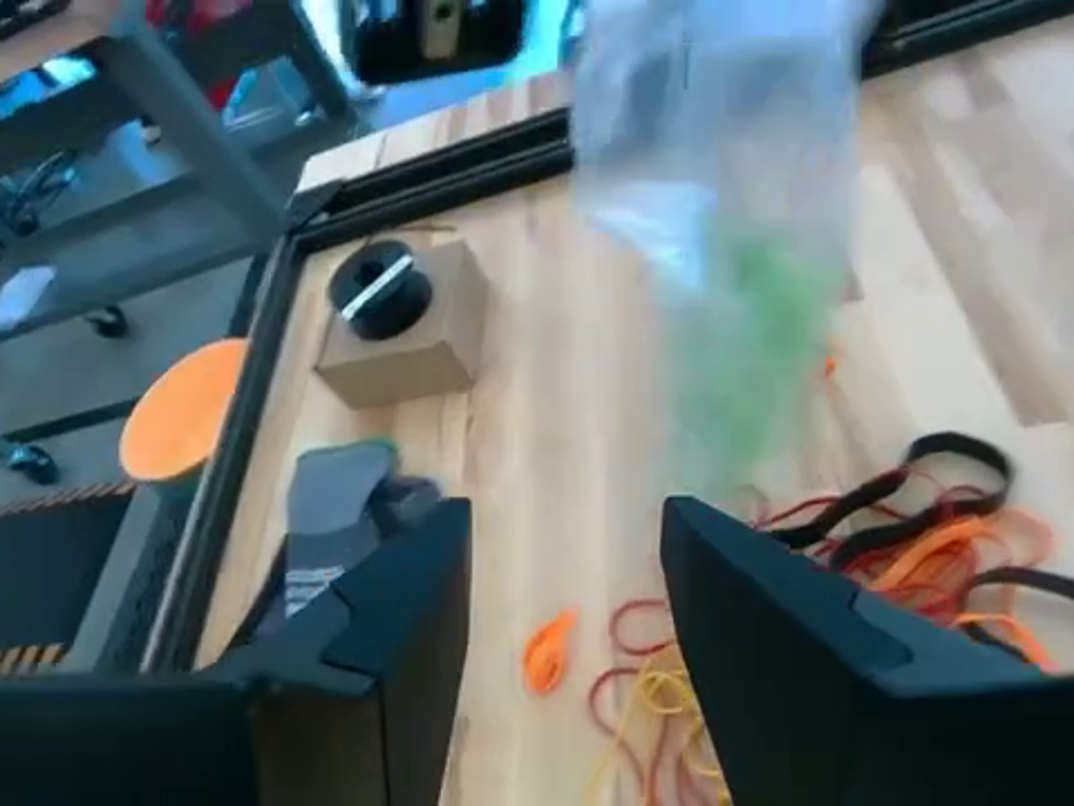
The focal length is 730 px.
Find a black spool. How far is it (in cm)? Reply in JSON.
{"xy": [385, 314], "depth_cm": 49.8}
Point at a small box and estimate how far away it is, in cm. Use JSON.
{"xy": [417, 366], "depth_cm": 50.4}
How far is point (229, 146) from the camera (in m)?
1.25
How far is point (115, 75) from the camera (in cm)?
112.1
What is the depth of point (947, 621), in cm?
31.7
